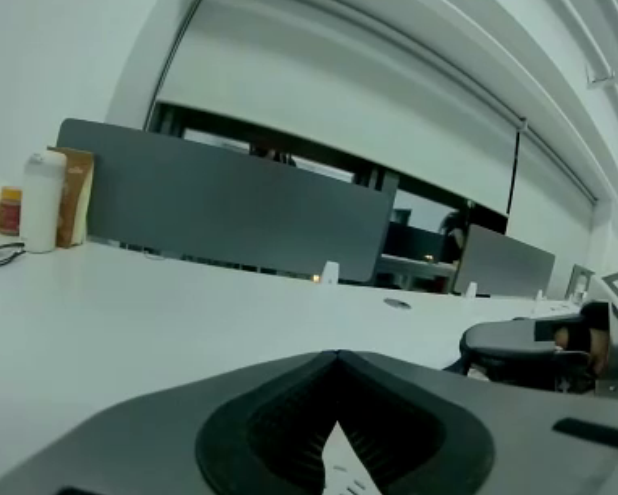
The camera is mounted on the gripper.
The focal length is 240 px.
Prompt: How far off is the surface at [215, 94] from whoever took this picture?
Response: 70.4 cm

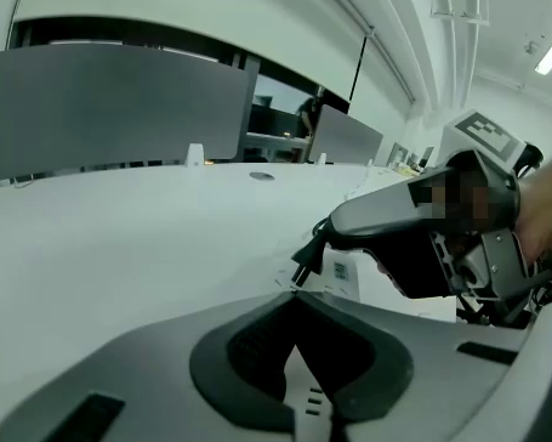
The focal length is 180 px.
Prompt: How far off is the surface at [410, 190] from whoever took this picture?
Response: 10.6 cm

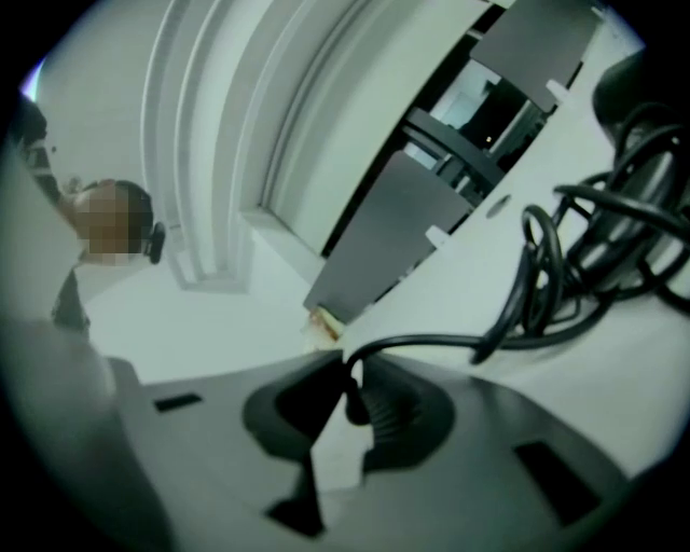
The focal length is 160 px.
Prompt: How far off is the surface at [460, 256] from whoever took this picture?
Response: 26.4 cm

